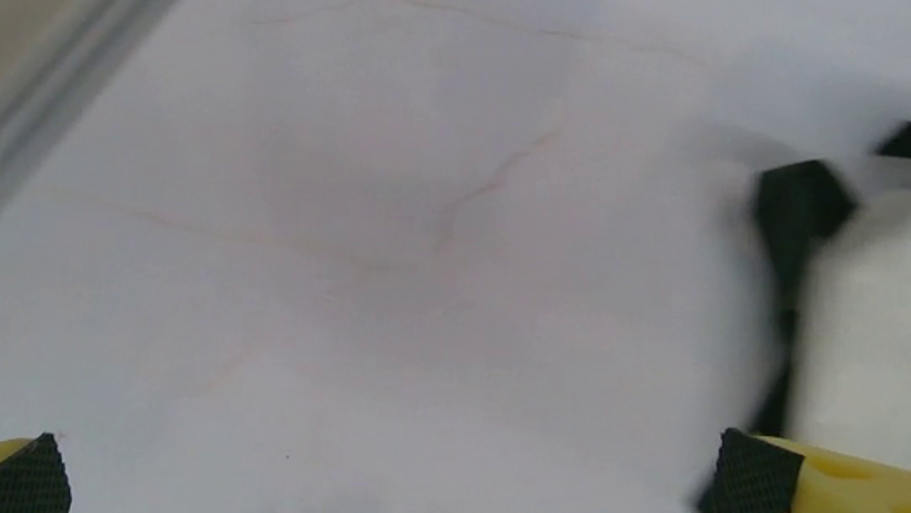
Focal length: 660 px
How far should the hand move laterally to line up with the blurred black strap at pixel (794,221)?
Answer:
17.5 cm right
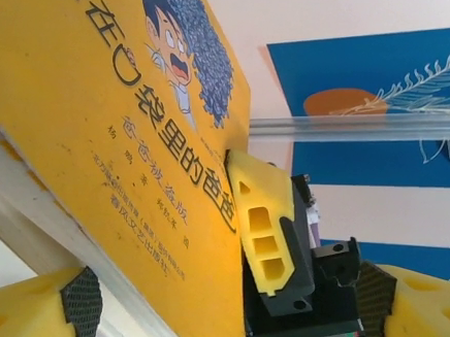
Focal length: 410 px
How far should the hand move laterally to line up with the yellow book at pixel (45,73)?
Answer:
3.8 cm left
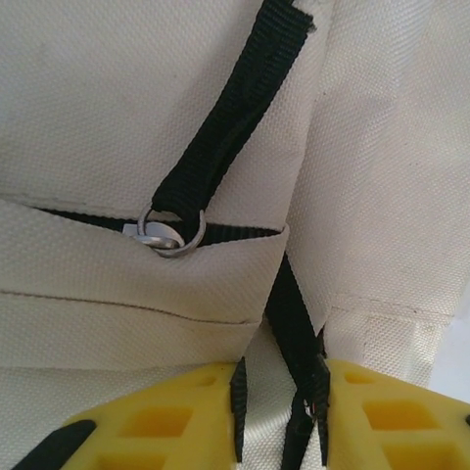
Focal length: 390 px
How far should the hand move laterally to line up with the black strap at pixel (294,323)?
Answer:
0.3 cm right
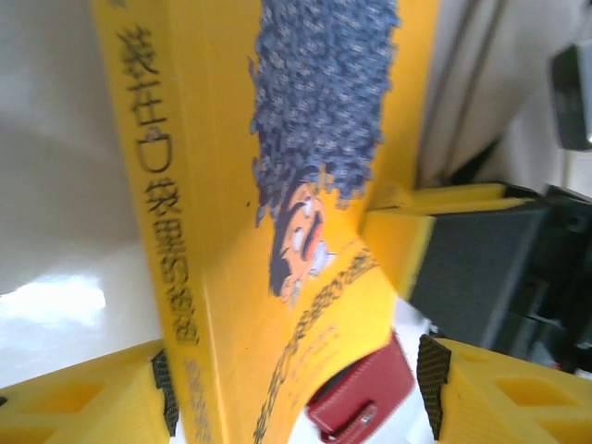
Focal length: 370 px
How far should the hand move laterally to line up with the book at pixel (278,185)?
Answer:
0.7 cm left
